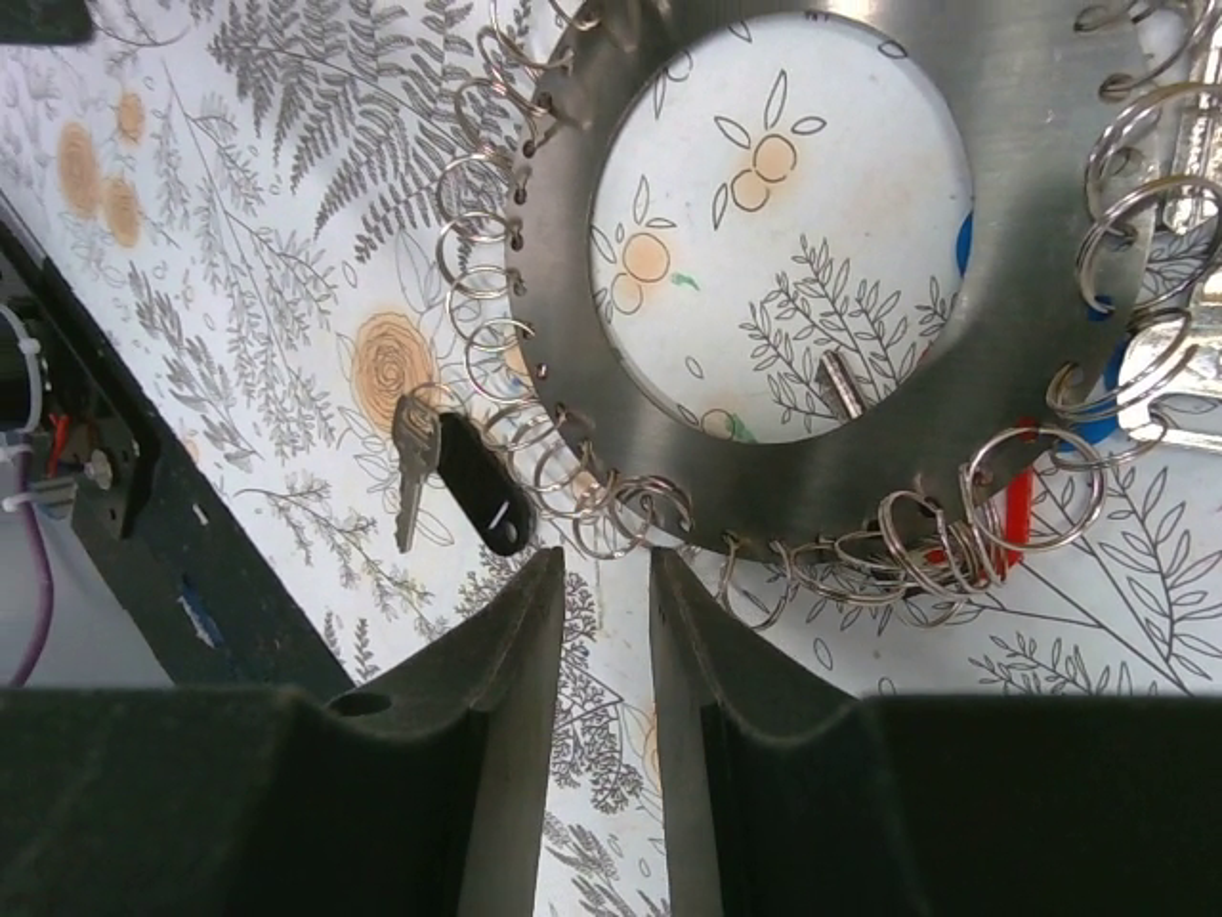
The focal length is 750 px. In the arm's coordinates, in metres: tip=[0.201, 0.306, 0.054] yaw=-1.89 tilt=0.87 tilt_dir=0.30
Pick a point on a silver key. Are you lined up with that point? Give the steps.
Silver key: pixel (417, 425)
Where the gripper would land if lowered vertically: (694, 522)
Error right in the picture ≈ -0.099 m
Error up in the picture ≈ 0.015 m
Picture right, in the arm's axes = (cos(yaw), sin(yaw)) = (cos(-1.89), sin(-1.89)) = (-0.314, -0.949)
Picture up, in the arm's axes = (-sin(yaw), cos(yaw)) = (0.949, -0.314)
Move = error right * picture right + error up * picture up = -0.099 * (-0.314, -0.949) + 0.015 * (0.949, -0.314) = (0.045, 0.089) m
Goal = tip + move = (0.201, 0.306) + (0.045, 0.089) = (0.246, 0.395) m
Length of the move = sqrt(0.045^2 + 0.089^2) = 0.100 m
Lined up (within 0.02 m)? 0.100 >= 0.02, so no
